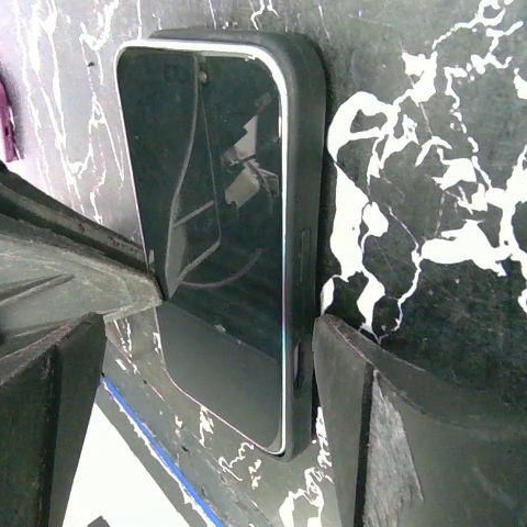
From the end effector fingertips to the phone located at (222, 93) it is three inches.
